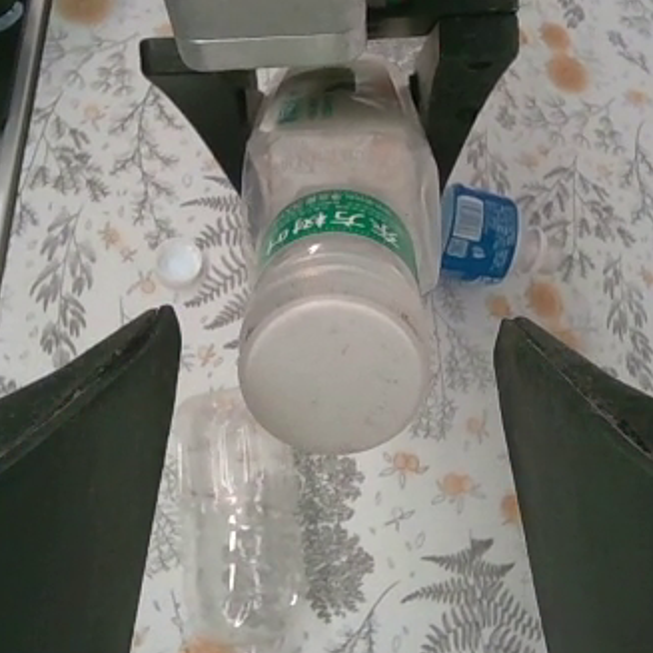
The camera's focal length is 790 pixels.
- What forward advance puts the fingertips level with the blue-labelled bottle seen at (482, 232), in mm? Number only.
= 255
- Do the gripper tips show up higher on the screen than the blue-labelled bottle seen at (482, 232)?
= no
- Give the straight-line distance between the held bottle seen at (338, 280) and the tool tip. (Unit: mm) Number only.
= 15
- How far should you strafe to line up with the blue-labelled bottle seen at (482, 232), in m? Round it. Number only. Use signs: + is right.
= +0.09
